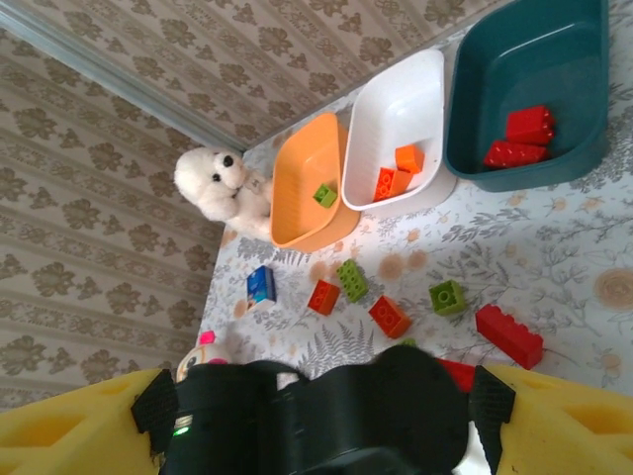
Estimate depth: the spot at (42, 304).
[A] 71.2 centimeters
[B] 154.4 centimeters
[C] 32.9 centimeters
[D] 334.6 centimeters
[A] 71.2 centimeters
Q: distance between the spot at (552, 27) and the spot at (42, 304)?
[A] 92.7 centimeters
[B] 43.9 centimeters
[A] 92.7 centimeters
From this vantage point, how far off is the spot at (582, 33)?
[A] 25.6 centimeters
[B] 45.6 centimeters
[B] 45.6 centimeters
Tell me the distance from the camera to the spot at (308, 26).
[A] 17.4 centimeters
[B] 34.9 centimeters
[C] 139.7 centimeters
[D] 69.8 centimeters
[D] 69.8 centimeters
Compute the depth of the spot at (485, 133) in camera coordinates.
[A] 22.9 centimeters
[B] 109.3 centimeters
[C] 50.0 centimeters
[C] 50.0 centimeters
What's farther from the viewpoint: the spot at (552, 27) or the spot at (549, 461)?
[A] the spot at (552, 27)
[B] the spot at (549, 461)
[A] the spot at (552, 27)
